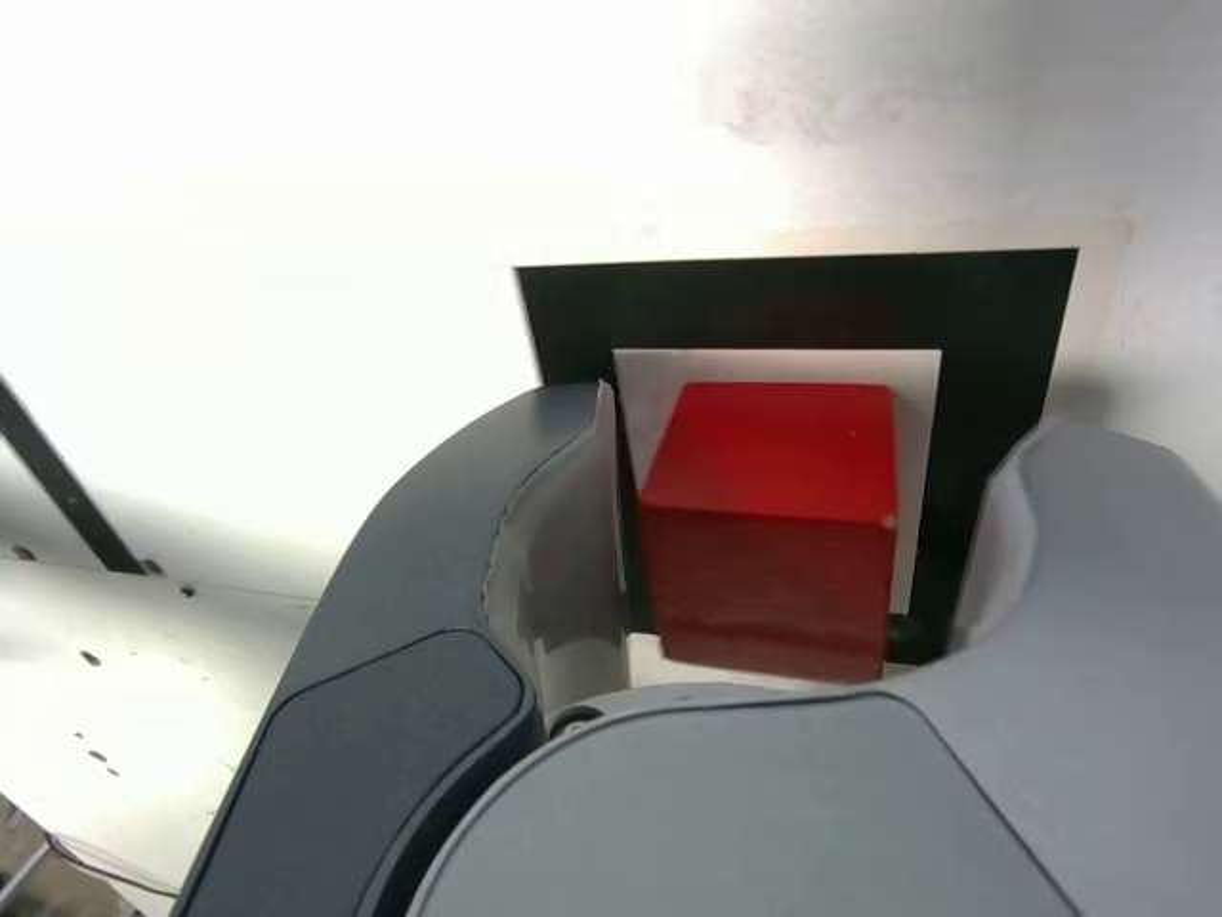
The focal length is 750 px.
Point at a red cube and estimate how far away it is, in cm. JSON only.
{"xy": [770, 497], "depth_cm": 11.9}
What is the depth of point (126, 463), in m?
0.224
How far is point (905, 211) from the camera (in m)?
0.120
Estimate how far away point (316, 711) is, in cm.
7.0
